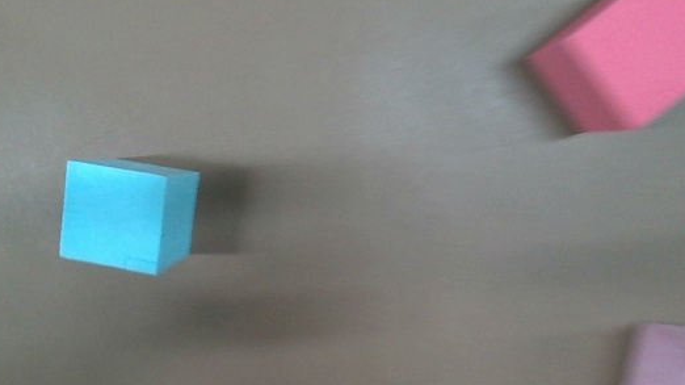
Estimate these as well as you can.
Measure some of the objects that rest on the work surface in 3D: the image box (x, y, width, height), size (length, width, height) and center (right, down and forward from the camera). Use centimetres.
1. blue cube: [59, 159, 140, 116]; [6.5, 6.2, 6.0]; [-13.1, 1.0, 31.5] cm

